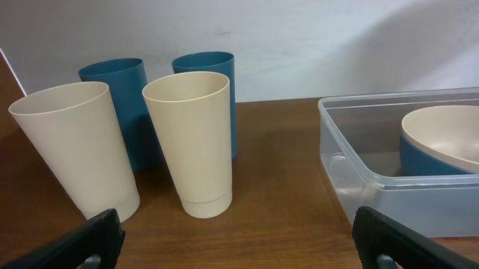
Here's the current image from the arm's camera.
<question>Suppose a hand presses on the camera-view right side of the blue cup near (120,72) and shoves it sideways; will the blue cup near (120,72) go away from the gripper or toward the gripper?</question>
<answer>away from the gripper</answer>
<question>Which side of the image, right or left, is nearer to the blue cup near (120,72)?</question>
<answer>left</answer>
